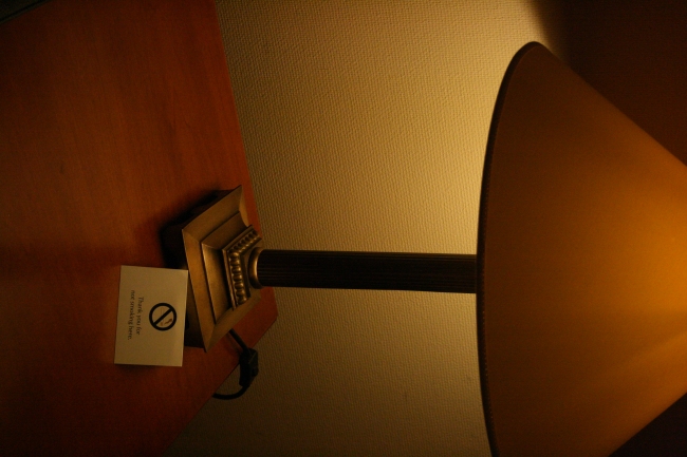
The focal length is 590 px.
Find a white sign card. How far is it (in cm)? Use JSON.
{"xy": [151, 317], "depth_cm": 54.4}
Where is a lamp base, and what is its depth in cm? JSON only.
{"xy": [214, 267], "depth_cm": 59.8}
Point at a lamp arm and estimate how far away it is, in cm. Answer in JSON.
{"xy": [364, 271], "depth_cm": 59.3}
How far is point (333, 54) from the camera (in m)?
0.833
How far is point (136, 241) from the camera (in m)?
0.545
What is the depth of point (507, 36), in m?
0.784
